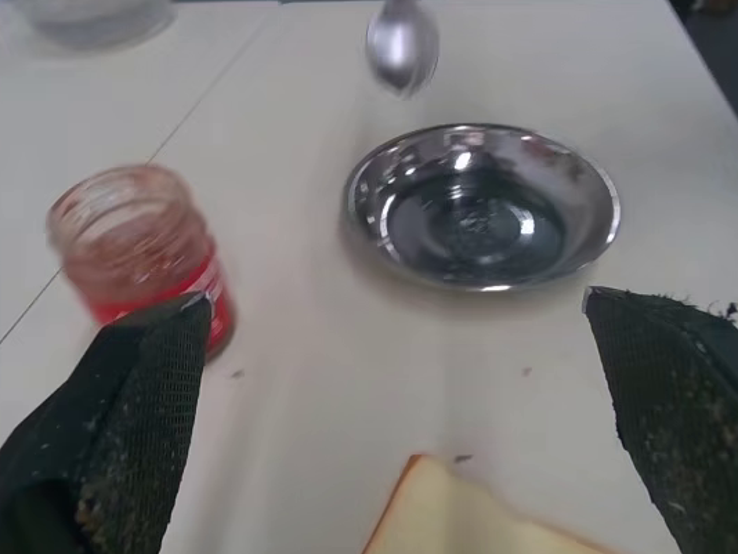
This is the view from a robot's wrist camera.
<question>What's the depth to the point at (x=299, y=169)?</question>
<answer>I'd estimate 0.362 meters.</answer>
<question>Which is nearer in depth, the point at (x=162, y=466) or the point at (x=405, y=372)?</question>
<answer>That would be the point at (x=162, y=466).</answer>
<question>Would the point at (x=423, y=441) be more than 0.4 meters from the camera in this shot? Yes or no?</question>
<answer>no</answer>
<question>Give me the range from the camera to the point at (x=377, y=154).</question>
<answer>Around 0.313 meters.</answer>
<question>Determine whether the point at (x=73, y=379) or the point at (x=185, y=205) is closer to the camera.</question>
<answer>I'd say the point at (x=73, y=379).</answer>
